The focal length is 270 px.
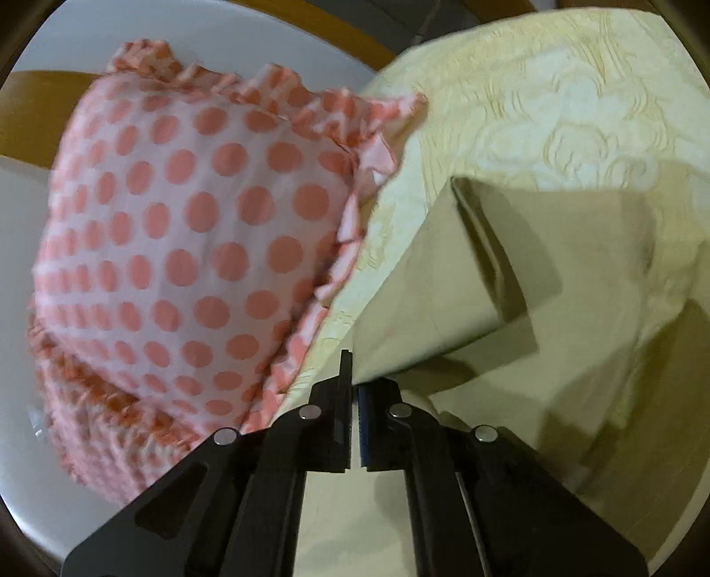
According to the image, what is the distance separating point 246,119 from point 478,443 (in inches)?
9.12

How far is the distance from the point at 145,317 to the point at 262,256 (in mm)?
102

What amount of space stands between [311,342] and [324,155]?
134 millimetres

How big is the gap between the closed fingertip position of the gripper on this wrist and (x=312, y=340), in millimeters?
54

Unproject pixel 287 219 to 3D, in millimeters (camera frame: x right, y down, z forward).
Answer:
(-43, -46, 172)

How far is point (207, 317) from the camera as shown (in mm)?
171

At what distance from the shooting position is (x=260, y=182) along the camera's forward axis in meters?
0.17

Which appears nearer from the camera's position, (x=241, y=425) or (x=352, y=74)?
(x=241, y=425)

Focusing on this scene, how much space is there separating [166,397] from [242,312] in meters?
0.12

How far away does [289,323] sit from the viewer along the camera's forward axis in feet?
0.65

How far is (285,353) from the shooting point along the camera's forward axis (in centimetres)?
20.1

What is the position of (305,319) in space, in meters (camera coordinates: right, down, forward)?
(-0.034, 0.020, 0.191)

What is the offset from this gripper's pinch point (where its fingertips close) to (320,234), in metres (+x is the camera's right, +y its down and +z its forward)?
(-0.023, -0.074, 0.051)

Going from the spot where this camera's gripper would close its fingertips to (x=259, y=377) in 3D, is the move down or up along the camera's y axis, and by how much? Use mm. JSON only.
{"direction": "down", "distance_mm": 37}

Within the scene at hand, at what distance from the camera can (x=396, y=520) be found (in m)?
0.08

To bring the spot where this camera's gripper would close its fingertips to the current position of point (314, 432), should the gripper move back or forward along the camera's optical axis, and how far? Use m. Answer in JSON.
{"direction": "back", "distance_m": 0.055}

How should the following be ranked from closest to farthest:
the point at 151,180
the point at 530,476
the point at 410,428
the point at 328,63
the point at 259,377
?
the point at 530,476
the point at 410,428
the point at 151,180
the point at 259,377
the point at 328,63

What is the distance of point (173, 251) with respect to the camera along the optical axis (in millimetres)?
151

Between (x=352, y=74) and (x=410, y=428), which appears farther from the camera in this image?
(x=352, y=74)

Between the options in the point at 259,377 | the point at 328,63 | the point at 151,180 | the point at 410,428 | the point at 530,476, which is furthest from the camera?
the point at 328,63

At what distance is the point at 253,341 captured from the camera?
7.58 inches

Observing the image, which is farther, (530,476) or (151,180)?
(151,180)

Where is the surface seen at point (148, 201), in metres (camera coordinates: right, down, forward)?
(-0.140, -0.061, 0.142)

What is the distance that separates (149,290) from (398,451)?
0.18 meters

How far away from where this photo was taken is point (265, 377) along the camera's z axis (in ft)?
0.71

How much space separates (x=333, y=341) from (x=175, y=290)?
0.11 meters

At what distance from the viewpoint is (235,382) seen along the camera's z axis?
205mm
